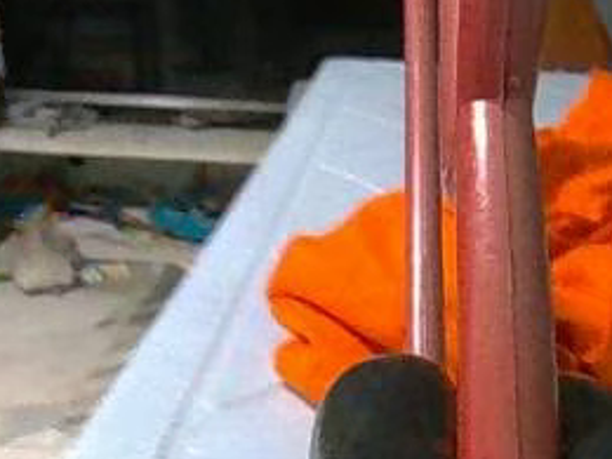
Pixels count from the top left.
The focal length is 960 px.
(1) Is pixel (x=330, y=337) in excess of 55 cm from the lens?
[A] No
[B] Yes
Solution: [A]
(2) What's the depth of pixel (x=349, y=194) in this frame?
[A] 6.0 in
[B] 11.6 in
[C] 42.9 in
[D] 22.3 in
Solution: [D]
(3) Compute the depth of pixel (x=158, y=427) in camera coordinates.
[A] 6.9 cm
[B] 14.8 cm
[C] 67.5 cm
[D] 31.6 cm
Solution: [D]
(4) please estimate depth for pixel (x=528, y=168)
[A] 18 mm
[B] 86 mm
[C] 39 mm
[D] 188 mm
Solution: [B]
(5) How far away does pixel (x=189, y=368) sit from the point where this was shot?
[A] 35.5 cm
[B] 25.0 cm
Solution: [A]
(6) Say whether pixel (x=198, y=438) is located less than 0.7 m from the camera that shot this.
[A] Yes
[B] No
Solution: [A]
